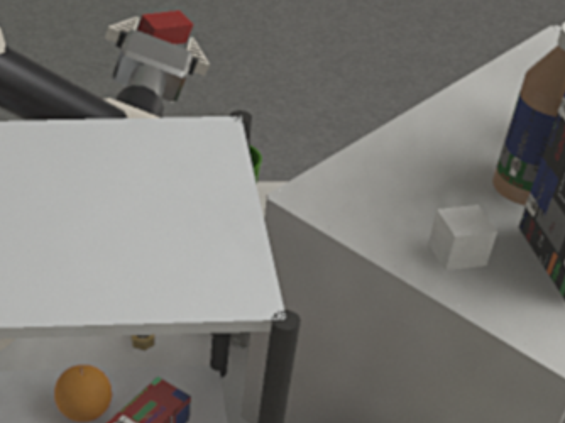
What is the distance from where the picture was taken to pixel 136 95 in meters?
1.042

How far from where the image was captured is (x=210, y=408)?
39.85 inches

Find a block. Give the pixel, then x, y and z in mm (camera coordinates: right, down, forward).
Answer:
[166, 26], at (-141, -224, 1194)

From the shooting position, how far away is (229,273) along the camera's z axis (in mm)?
704

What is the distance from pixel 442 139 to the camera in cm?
94.6

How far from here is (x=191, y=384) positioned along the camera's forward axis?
3.399ft

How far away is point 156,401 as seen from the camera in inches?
37.82

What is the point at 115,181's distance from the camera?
77.9cm
